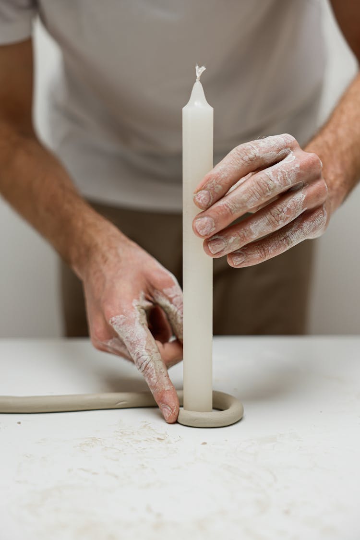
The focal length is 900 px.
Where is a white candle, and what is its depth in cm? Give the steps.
Pixel: (196, 255)
Opposite edges: (198, 68), (198, 411)
Span in pixels = 411 − 68 = 343 px
Physical span ≈ 25.9 cm
Depth = focal length × physical span / span in pixels = 900 × 25.9 / 343 = 68.0 cm
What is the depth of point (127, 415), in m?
0.715
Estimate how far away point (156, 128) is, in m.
1.006
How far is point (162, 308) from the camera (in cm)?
75.3
